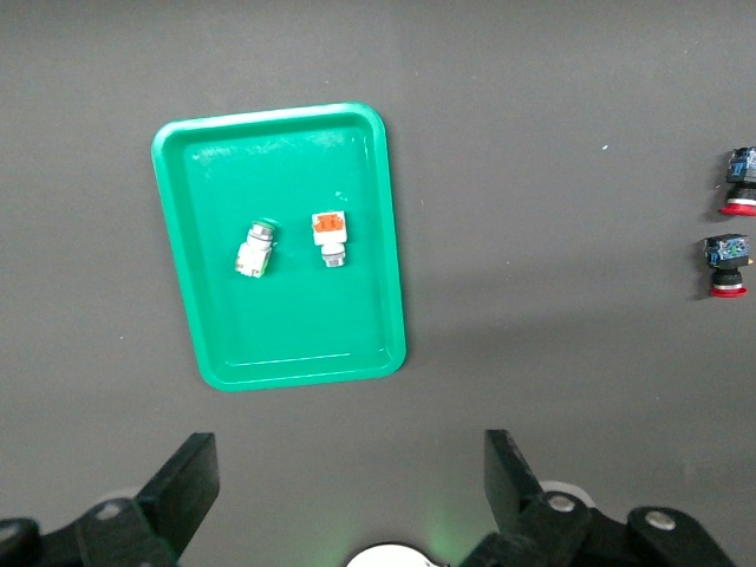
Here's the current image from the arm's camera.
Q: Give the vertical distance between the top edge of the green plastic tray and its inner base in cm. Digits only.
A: 2.9
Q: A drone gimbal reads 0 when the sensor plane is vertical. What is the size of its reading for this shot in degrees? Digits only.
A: 75
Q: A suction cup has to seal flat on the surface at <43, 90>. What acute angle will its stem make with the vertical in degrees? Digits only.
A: 0
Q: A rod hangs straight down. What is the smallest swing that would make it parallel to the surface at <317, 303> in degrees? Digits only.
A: 89
